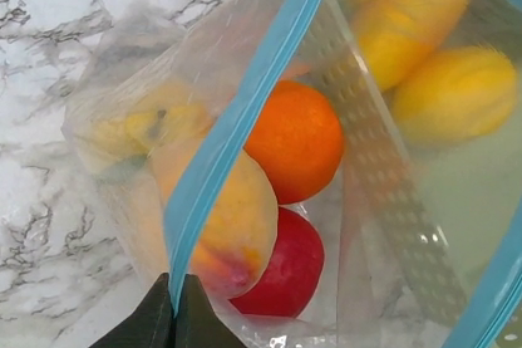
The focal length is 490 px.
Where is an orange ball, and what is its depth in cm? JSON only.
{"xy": [296, 141], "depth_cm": 27.3}
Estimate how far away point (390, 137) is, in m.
0.28
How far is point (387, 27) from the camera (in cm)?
29.9
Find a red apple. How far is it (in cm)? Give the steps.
Pixel: (284, 273)
Edge pixels: (261, 316), (310, 224)
Span in the image = √((310 − 261)² + (316 − 224)²) = 104 px
True span ≈ 6.4 cm
Distance from the camera = focal length × true span ÷ span in the image = 490 × 6.4 ÷ 104 = 30.2 cm
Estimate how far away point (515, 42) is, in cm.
33.6
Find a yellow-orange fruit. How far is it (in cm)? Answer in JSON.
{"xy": [236, 216], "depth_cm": 21.2}
